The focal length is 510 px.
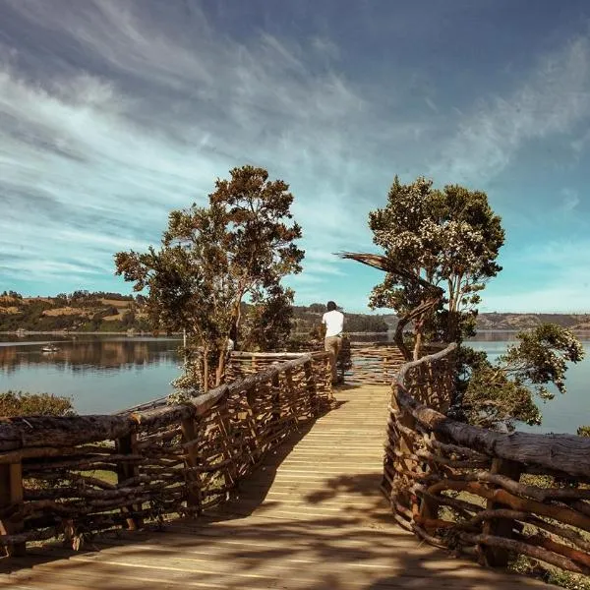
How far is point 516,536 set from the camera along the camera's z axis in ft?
8.10

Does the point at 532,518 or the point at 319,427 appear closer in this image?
the point at 532,518

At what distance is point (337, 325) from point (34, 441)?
7.75 metres

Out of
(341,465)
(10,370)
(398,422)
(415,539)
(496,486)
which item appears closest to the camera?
(496,486)

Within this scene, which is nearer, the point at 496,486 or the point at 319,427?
the point at 496,486

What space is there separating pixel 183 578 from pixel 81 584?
0.41 meters

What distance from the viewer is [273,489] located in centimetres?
499

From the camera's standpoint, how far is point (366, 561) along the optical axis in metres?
2.57

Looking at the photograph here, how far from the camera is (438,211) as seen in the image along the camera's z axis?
631 inches

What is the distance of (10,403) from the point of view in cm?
2070

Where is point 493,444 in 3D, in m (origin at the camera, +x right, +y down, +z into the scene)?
(0.95, 0.72, 2.47)

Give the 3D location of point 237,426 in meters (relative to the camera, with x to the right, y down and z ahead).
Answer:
(-0.58, 1.32, 5.19)

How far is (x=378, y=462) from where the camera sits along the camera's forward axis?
5.59 m

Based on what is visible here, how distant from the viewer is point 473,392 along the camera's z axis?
1445 centimetres

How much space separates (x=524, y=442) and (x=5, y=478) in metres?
2.46

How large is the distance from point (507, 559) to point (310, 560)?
3.17 ft

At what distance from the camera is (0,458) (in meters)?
2.44

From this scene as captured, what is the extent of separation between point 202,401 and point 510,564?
95.4 inches

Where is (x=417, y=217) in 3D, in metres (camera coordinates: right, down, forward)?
(3.78, -2.38, 15.88)

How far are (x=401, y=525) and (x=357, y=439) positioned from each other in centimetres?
280

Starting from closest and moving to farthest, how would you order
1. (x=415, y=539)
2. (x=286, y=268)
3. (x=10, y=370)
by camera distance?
1. (x=415, y=539)
2. (x=286, y=268)
3. (x=10, y=370)

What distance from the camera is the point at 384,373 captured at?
13.3 meters
